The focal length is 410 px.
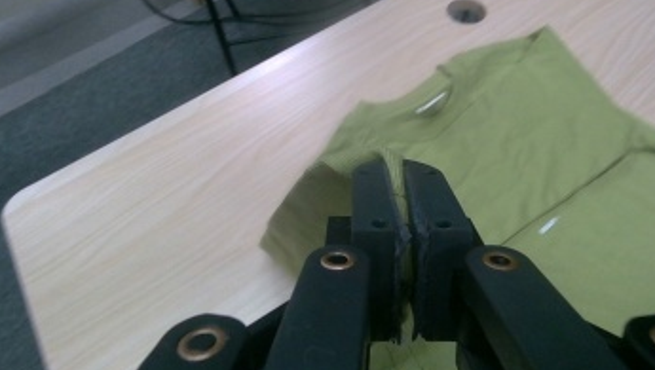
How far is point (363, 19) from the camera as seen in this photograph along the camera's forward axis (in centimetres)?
50.5

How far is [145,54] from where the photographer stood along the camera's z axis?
141.5 cm

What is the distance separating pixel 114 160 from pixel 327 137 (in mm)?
219

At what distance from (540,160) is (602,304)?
13.6 centimetres

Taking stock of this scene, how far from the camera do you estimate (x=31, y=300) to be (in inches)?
14.48

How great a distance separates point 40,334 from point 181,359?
37.9cm

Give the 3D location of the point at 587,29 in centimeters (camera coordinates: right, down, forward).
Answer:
(31.4, -18.8, 46.7)

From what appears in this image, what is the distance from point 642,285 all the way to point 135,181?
466 mm

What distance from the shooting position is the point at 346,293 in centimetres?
6.5

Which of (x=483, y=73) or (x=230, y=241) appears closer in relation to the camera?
(x=230, y=241)

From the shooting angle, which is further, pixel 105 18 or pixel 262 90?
pixel 105 18

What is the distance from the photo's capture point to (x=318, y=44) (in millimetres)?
491

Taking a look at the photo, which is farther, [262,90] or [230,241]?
[262,90]

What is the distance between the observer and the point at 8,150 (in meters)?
1.270

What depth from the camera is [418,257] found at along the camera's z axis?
8.1cm

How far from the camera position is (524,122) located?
404mm

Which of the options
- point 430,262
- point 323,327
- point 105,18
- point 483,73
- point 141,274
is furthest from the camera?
point 105,18

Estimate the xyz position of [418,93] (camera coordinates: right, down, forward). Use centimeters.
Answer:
(9.8, -9.8, 43.1)

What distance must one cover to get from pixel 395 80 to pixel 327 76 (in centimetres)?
7.7

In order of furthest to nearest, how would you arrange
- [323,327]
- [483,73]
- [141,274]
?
[483,73] → [141,274] → [323,327]

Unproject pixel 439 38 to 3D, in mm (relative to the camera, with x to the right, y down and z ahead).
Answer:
(135, -176, 479)

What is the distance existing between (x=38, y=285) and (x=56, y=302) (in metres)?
0.025

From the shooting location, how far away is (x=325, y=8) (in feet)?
4.775
